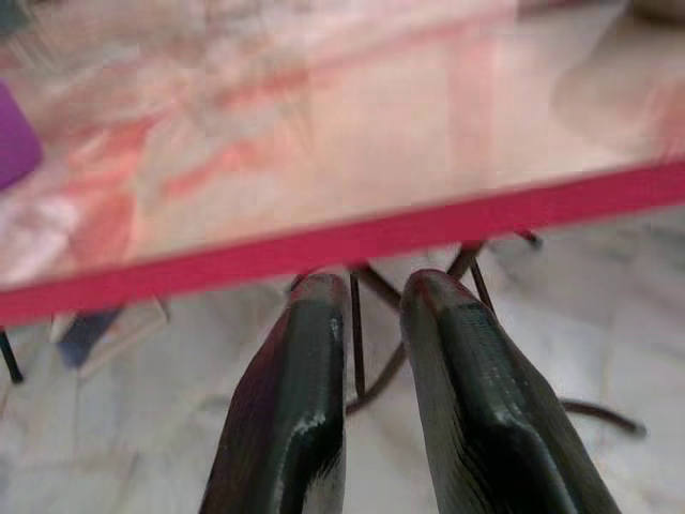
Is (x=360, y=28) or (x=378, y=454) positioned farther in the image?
(x=378, y=454)

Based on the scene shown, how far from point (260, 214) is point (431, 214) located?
0.177ft

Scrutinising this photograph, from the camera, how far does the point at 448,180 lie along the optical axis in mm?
131

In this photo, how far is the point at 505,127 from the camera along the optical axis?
0.145 metres

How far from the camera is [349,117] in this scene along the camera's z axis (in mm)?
172

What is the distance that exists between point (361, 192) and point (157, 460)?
954 mm

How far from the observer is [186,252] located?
134mm

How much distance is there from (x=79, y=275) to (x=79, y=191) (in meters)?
0.056

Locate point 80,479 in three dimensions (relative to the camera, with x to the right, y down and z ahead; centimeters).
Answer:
(-54.9, 45.2, 89.6)

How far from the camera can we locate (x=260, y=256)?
5.25 inches

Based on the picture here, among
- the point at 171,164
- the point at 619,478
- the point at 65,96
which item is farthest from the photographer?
the point at 619,478

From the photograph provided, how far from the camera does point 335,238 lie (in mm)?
129

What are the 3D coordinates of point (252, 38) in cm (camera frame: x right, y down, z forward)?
(-6.2, -14.5, 28.3)

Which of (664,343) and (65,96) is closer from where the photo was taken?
(65,96)

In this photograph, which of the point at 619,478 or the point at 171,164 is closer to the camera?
the point at 171,164

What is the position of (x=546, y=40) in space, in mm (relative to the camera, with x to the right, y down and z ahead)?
(85, -94, 184)

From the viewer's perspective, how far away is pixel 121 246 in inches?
5.62

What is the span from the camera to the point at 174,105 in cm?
22.3

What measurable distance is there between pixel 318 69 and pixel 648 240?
1103 millimetres

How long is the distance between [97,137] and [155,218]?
0.321ft

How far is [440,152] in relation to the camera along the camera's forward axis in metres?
0.143

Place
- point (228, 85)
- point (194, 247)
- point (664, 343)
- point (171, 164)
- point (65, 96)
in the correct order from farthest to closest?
point (664, 343) → point (65, 96) → point (228, 85) → point (171, 164) → point (194, 247)

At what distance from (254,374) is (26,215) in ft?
0.515
